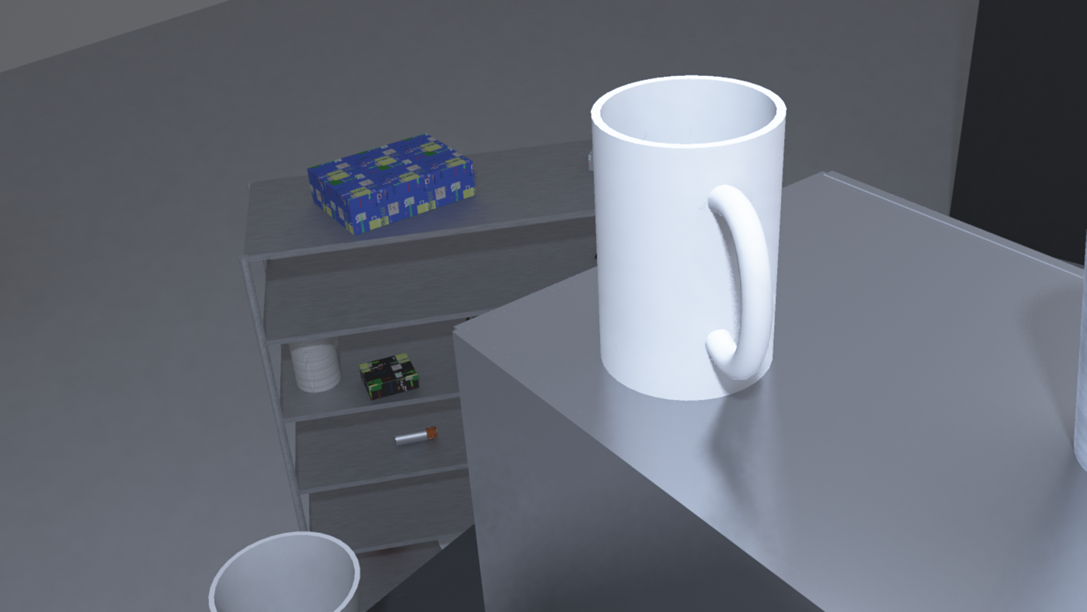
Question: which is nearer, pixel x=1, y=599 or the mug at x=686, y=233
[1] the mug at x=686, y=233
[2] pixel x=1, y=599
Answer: 1

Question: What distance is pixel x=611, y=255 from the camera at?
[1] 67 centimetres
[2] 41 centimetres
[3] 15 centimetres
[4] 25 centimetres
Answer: 2

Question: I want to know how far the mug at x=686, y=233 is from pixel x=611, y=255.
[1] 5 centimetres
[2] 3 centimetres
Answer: 2

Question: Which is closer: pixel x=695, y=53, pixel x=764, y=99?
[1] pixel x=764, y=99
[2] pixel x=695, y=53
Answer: 1

